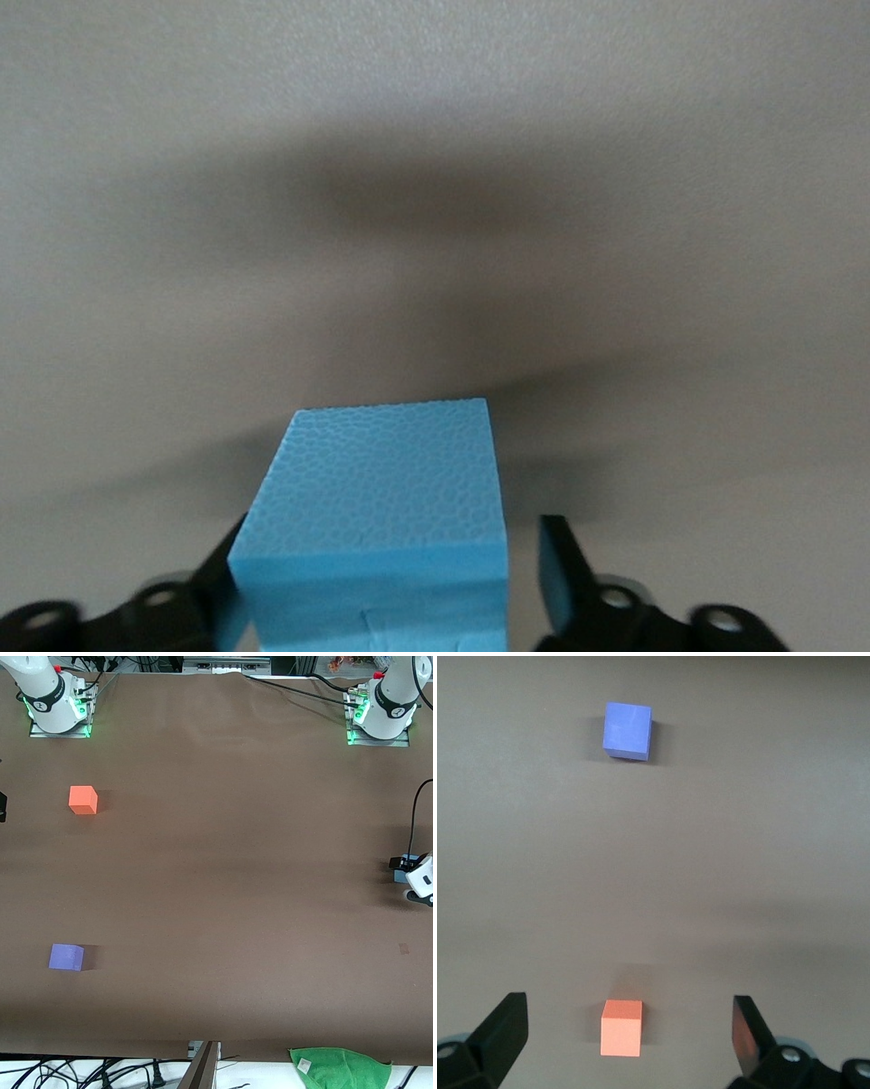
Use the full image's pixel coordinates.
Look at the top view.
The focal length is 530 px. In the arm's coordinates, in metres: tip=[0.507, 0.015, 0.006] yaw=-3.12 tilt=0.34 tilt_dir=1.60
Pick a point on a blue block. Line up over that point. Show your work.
Blue block: pixel (374, 523)
Spot straight below the gripper: (408, 493)
Gap right in the picture ≈ -0.004 m
Gap up in the picture ≈ 0.037 m (measured parallel to the ground, though from here the point appears below the landing spot)
Picture right, in the arm's axes = (cos(yaw), sin(yaw)) = (cos(-3.12), sin(-3.12)) = (-1.000, -0.022)
Picture up, in the arm's axes = (-sin(yaw), cos(yaw)) = (0.022, -1.000)
Move = gap right × picture right + gap up × picture up = -0.004 × (-1.000, -0.022) + 0.037 × (0.022, -1.000) = (0.005, -0.037) m
Target = tip + move = (0.507, 0.015) + (0.005, -0.037) = (0.512, -0.022) m
Length of the move = √(0.005² + (-0.037)²) = 0.037 m
Lined up before moving (within 0.02 m)? 0.037 ≥ 0.02, so no
